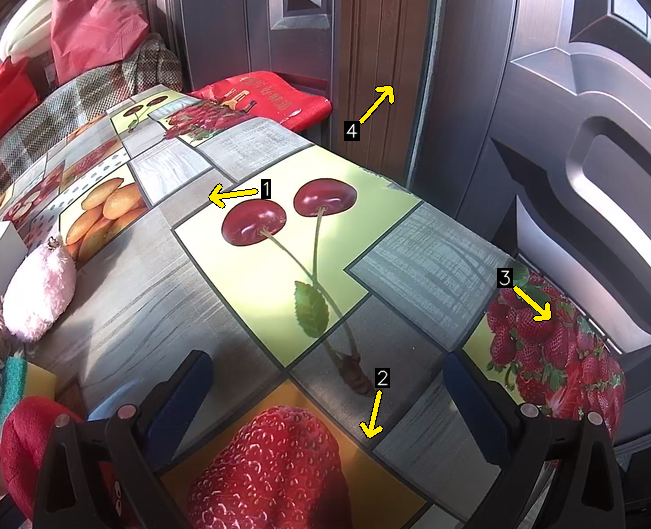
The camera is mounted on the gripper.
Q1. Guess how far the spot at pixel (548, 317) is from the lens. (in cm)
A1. ~11.1 cm

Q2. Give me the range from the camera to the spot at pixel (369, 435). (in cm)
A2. ~9.3 cm

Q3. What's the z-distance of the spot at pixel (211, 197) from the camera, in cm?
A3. ~17.8 cm

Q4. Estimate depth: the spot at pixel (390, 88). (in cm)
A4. ~25.4 cm

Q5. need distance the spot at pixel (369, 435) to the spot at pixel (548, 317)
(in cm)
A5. ~11.1 cm

